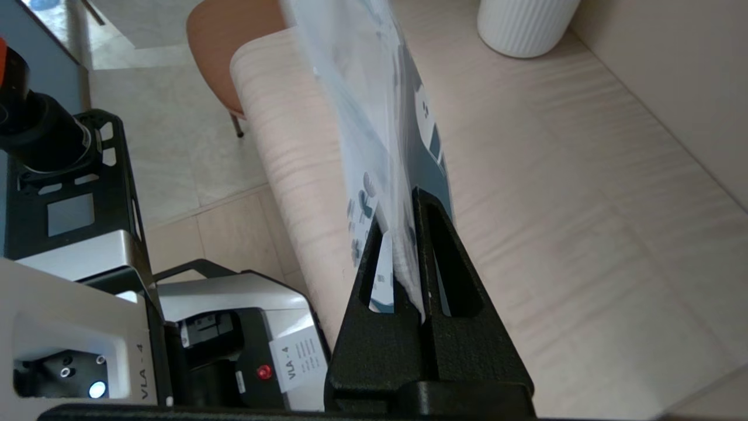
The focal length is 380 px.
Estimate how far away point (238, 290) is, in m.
0.816
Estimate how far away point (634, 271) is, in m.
0.281
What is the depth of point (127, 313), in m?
0.421
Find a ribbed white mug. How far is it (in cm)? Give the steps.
Pixel: (523, 25)
Edge pixels: (478, 28), (565, 28)
Size in the image = 565 − 478 = 87 px
Physical size ≈ 8.5 cm
Depth = focal length × physical size ÷ size in the image = 380 × 8.5 ÷ 87 = 37.1 cm
